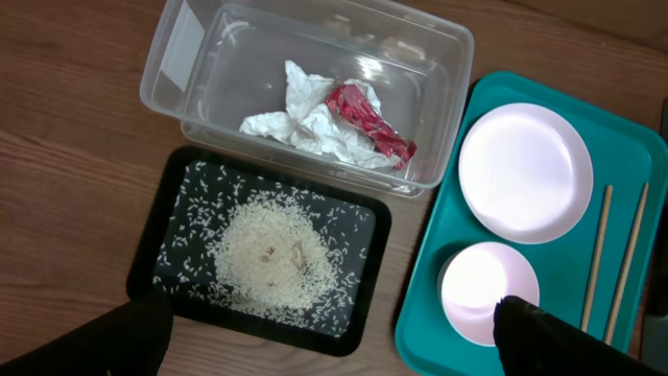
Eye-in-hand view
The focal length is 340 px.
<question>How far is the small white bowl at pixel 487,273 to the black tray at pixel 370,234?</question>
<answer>6.5 inches</answer>
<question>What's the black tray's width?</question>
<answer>7.8 inches</answer>
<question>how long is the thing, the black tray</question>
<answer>11.3 inches</answer>
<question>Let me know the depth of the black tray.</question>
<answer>17.2 inches</answer>
